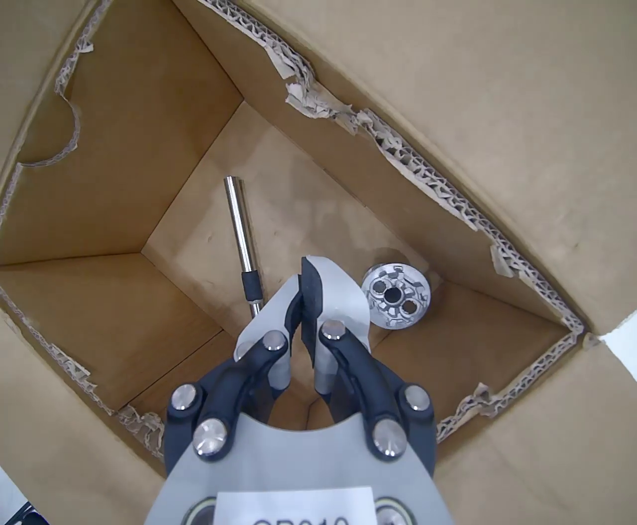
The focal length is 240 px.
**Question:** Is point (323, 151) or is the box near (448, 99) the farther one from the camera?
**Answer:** Point (323, 151).

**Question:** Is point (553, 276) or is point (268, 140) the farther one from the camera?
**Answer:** Point (268, 140).

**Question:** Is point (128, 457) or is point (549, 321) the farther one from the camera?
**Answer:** Point (128, 457).

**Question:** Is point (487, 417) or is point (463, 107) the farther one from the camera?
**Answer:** Point (487, 417).

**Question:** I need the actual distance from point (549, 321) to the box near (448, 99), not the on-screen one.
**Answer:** Roughly 0.128 meters.

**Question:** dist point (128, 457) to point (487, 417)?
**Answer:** Roughly 0.219 meters.

